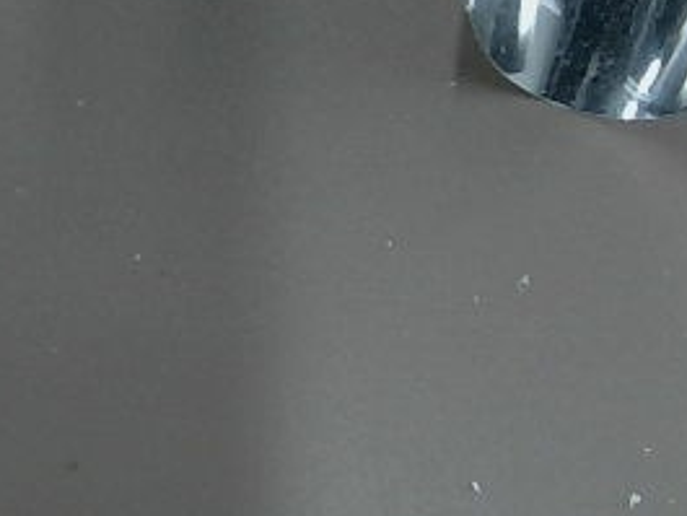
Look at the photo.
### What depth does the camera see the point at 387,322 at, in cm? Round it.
32

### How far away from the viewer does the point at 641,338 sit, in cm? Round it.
32

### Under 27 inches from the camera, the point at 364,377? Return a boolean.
True

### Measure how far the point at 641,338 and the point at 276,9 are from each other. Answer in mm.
128

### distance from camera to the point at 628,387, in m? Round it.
0.32

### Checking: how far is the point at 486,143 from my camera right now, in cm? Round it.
31

